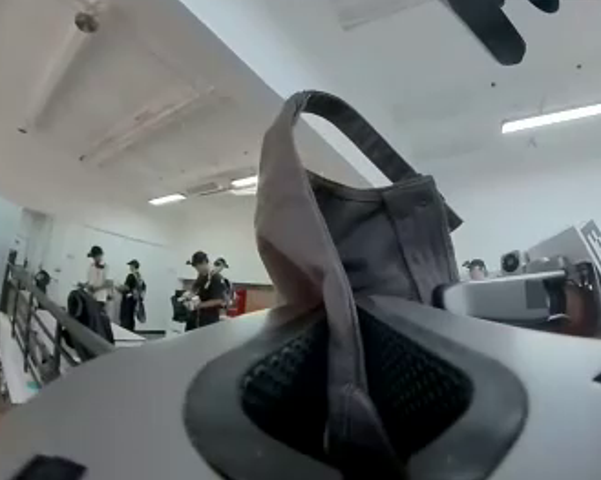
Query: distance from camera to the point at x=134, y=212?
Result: About 572.8 centimetres from the camera.
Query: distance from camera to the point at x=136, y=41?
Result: About 219.8 centimetres from the camera.
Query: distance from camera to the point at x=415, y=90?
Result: About 256.5 centimetres from the camera.
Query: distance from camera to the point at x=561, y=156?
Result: About 276.4 centimetres from the camera.
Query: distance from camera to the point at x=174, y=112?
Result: About 324.1 centimetres from the camera.
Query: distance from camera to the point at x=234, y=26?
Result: About 88.2 centimetres from the camera.
